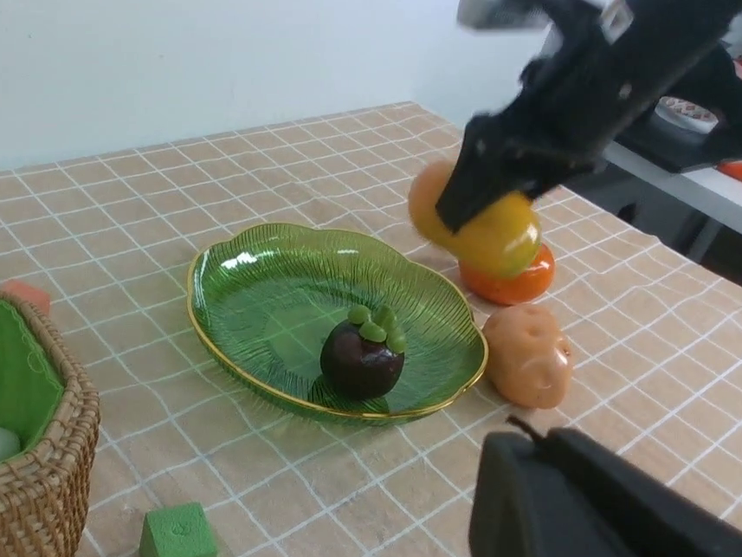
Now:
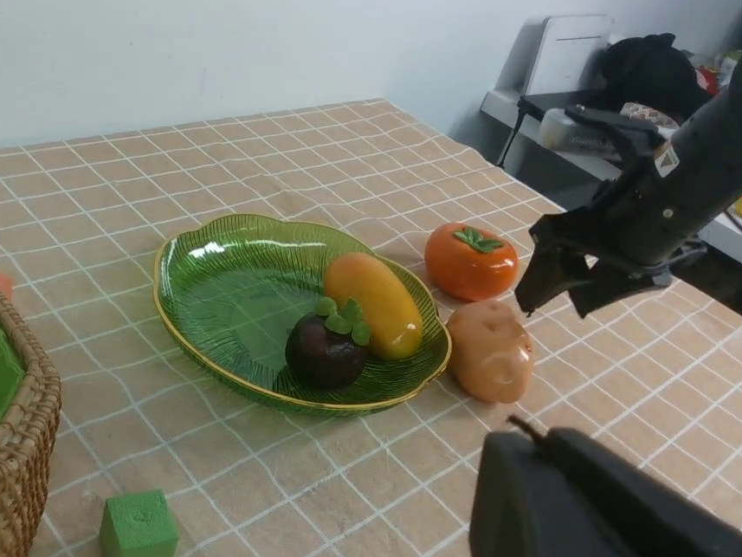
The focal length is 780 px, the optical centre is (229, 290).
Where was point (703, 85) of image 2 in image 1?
[741, 76]
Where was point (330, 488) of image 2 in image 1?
[368, 499]
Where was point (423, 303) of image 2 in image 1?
[458, 308]
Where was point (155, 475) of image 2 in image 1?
[193, 487]
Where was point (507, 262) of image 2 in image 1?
[543, 264]
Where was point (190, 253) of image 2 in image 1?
[223, 264]
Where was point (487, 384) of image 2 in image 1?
[525, 389]
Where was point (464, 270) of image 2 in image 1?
[499, 274]
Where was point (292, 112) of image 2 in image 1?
[321, 118]
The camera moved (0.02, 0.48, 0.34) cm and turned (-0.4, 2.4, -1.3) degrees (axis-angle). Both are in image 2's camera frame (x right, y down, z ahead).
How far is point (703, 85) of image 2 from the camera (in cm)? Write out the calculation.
Match in image 1: (741, 76)
Lens distortion: small
Without the rotation = (741, 76) rotated by (0.4, -2.4, 1.3) degrees = (701, 87)
Shift in x = 701 - 703 = -2 px, too small to triangulate
Depth by eye ≈ 126.0 cm
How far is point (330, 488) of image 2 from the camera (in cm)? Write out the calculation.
Match in image 1: (368, 499)
Lens distortion: small
Without the rotation = (368, 499) rotated by (0.4, -2.4, 1.3) degrees = (330, 495)
Shift in y = 495 - 488 = 7 px, too small to triangulate
Depth by eye ≈ 55.4 cm
